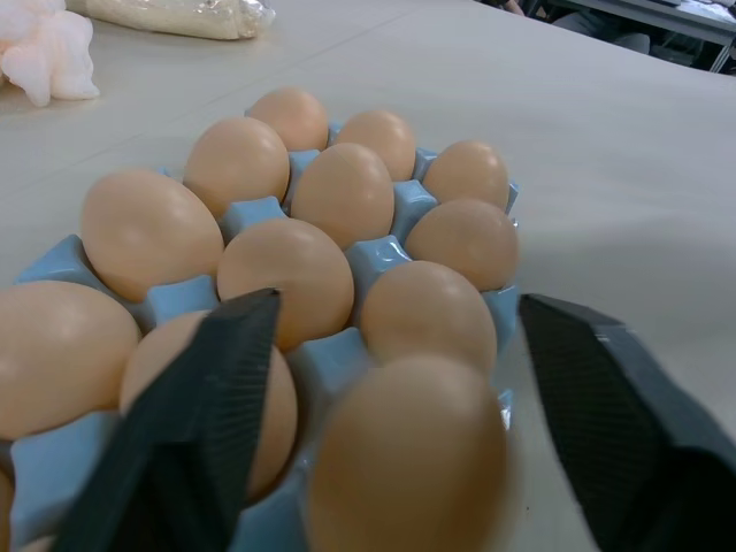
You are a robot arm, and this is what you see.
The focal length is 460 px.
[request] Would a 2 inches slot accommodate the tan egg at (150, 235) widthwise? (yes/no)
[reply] Yes.
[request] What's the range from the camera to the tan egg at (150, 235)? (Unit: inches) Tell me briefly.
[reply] It's roughly 5.1 inches from the lens.
